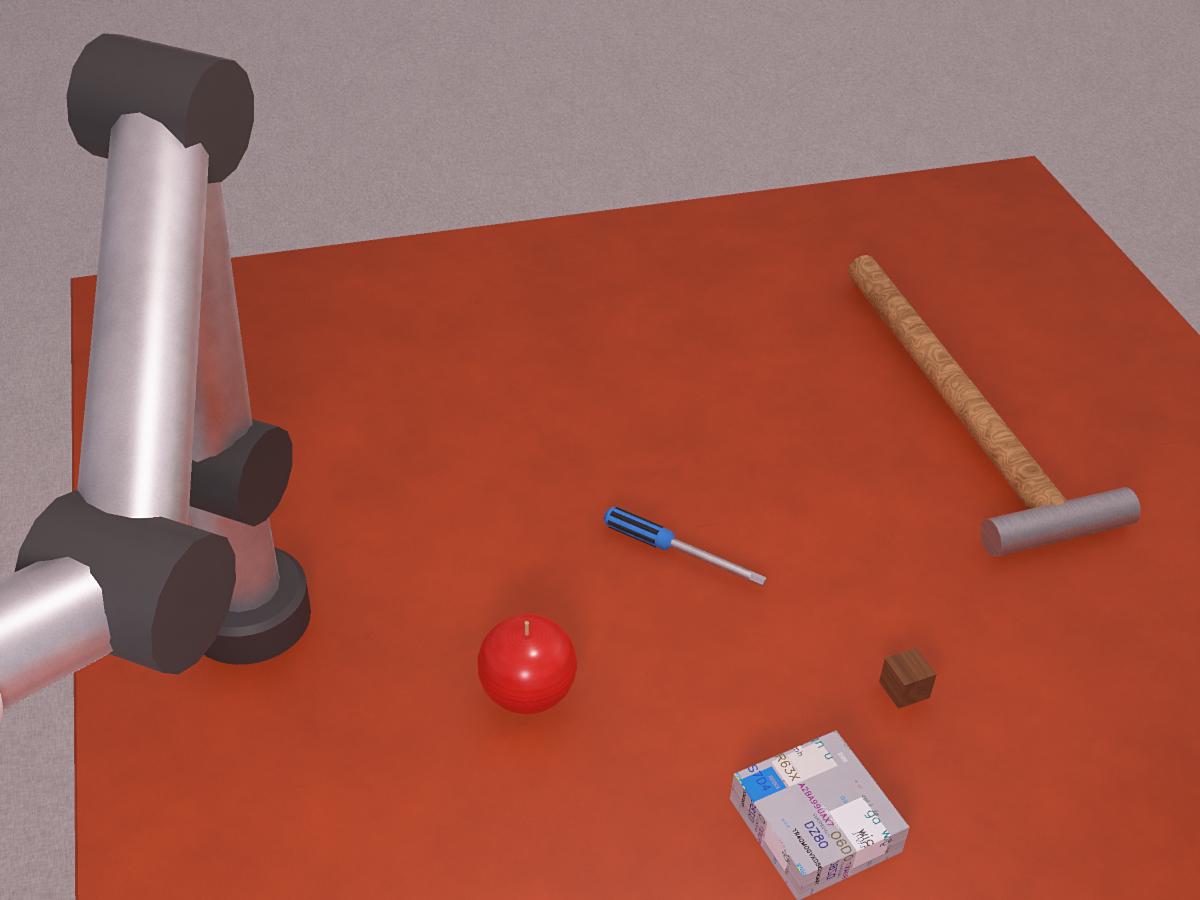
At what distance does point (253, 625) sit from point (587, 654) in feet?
0.686

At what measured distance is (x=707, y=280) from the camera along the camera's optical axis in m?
1.232

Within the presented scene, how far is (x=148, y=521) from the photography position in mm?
585

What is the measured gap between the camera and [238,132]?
713mm

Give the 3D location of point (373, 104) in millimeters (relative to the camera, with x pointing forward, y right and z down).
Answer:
(3226, -502, -766)

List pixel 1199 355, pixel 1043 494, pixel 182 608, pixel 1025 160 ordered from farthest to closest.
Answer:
1. pixel 1025 160
2. pixel 1199 355
3. pixel 1043 494
4. pixel 182 608

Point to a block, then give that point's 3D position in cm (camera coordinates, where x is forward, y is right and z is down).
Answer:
(907, 678), at (89.2, 18.9, 14.0)

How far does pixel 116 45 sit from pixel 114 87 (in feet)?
0.083

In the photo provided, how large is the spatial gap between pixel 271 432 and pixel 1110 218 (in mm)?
2509

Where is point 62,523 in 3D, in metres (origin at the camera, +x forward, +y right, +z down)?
(0.580, -0.214, 0.029)

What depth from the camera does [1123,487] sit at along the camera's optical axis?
3.354 feet

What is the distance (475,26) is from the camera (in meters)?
3.515

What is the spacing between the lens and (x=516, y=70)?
3.359 m

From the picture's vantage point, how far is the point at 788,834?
2.636 feet

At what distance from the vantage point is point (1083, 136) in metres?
3.208

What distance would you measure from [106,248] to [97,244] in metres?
2.300

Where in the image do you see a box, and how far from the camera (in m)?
[818,814], 0.813 m

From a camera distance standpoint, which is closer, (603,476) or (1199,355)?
(603,476)

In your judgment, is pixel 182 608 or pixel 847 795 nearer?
pixel 182 608
